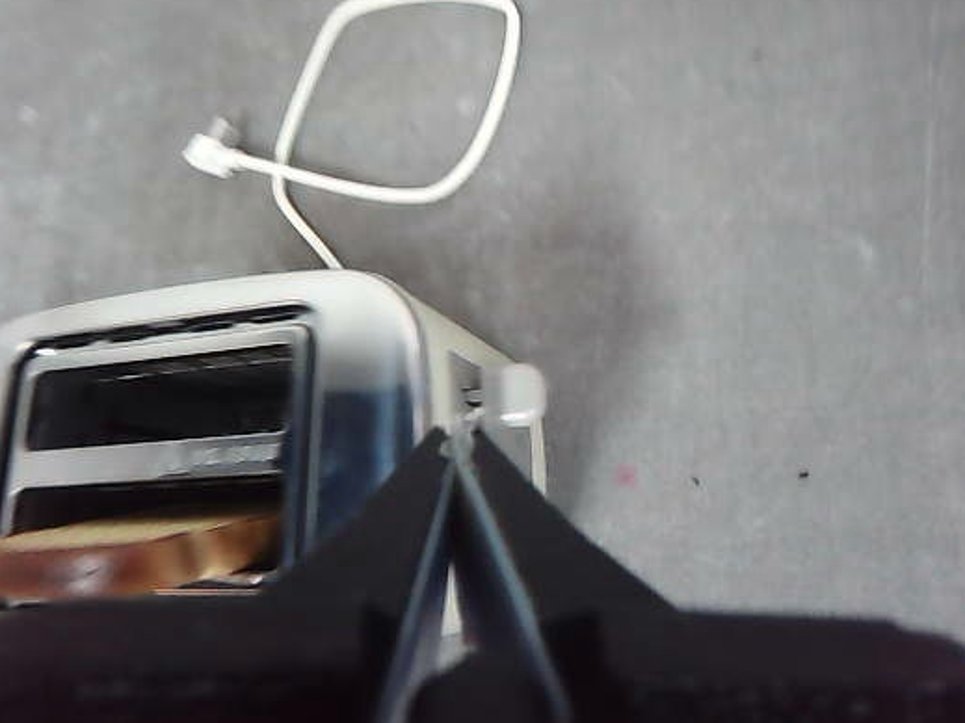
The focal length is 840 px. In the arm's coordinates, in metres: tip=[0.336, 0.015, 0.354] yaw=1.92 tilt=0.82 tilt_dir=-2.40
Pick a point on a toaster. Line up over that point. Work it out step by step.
Toaster: at (283, 387)
Where the gripper would land: (716, 563)
Gap right in the picture ≈ -0.159 m
Gap up in the picture ≈ 0.065 m
Picture right, in the arm's axes = (cos(yaw), sin(yaw)) = (cos(1.92), sin(1.92)) = (-0.342, 0.940)
Picture up, in the arm's axes = (-sin(yaw), cos(yaw)) = (-0.940, -0.342)
Move = gap right × picture right + gap up × picture up = -0.159 × (-0.342, 0.940) + 0.065 × (-0.940, -0.342) = (-0.007, -0.172) m
Target = tip + move = (0.336, 0.015) + (-0.007, -0.172) = (0.329, -0.157) m
Length of the move = √((-0.007)² + (-0.172)²) = 0.172 m
Lined up to begin with (within 0.02 m)? 0.172 ≥ 0.02, so no
